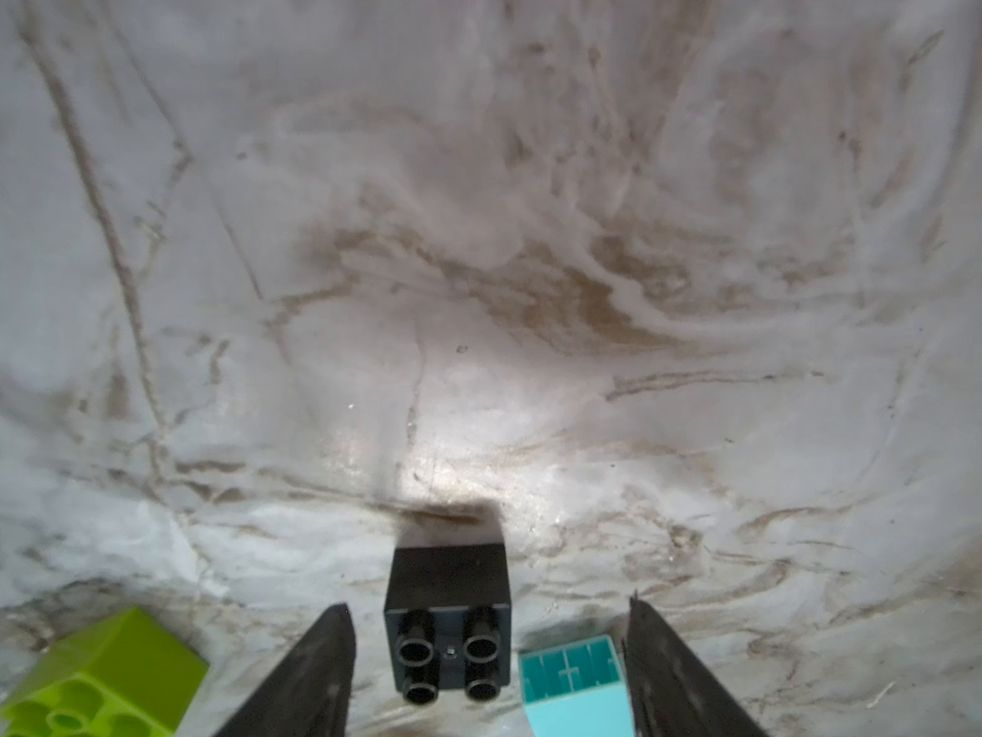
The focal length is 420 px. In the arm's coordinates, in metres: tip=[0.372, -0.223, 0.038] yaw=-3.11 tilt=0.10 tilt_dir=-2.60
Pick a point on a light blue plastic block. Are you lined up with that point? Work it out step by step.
Light blue plastic block: pixel (573, 676)
Spot straight below the gripper: (487, 589)
Offset right in the picture ≈ 0.028 m
Offset up in the picture ≈ -0.044 m
Picture right, in the arm's axes = (cos(yaw), sin(yaw)) = (cos(-3.11), sin(-3.11)) = (-1.000, -0.032)
Picture up, in the arm's axes = (-sin(yaw), cos(yaw)) = (0.032, -1.000)
Move = offset right * picture right + offset up * picture up = 0.028 * (-1.000, -0.032) + (-0.044) * (0.032, -1.000) = (-0.029, 0.043) m
Goal = tip + move = (0.372, -0.223) + (-0.029, 0.043) = (0.343, -0.180) m
Distance to move = sqrt((-0.029)^2 + 0.043^2) = 0.052 m
Lined up (within 0.02 m)? 0.052 >= 0.02, so no
